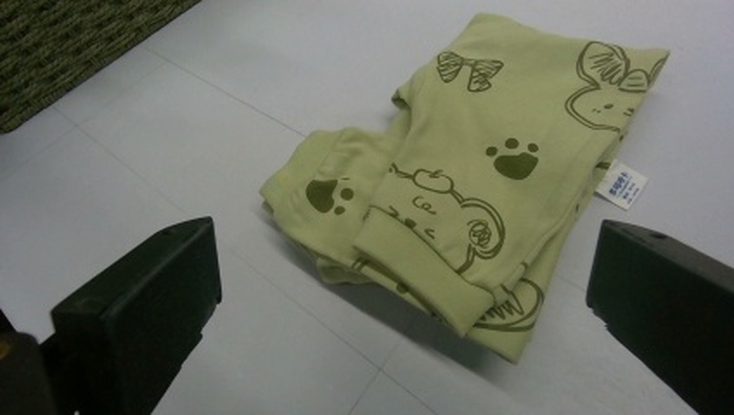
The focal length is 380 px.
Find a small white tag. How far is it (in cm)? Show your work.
Position in the image: (622, 187)
Edge pixels: (605, 175), (637, 195)
Size in the image = √((637 − 605)² + (195 − 175)²) = 38 px
Real size ≈ 2.0 cm
Distance = focal length × real size / size in the image = 380 × 2.0 / 38 = 20.0 cm
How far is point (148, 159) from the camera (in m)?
0.271
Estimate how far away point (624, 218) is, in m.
0.209
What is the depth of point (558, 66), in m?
0.243
